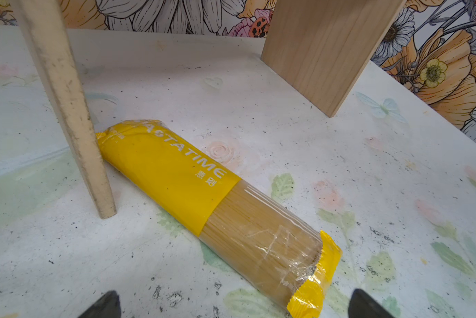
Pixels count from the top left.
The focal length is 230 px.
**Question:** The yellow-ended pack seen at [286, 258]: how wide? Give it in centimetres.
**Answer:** ~7.1 cm.

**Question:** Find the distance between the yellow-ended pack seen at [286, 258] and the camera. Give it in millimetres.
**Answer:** ~203 mm.

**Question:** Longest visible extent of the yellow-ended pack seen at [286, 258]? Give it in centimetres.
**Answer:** ~25.6 cm.

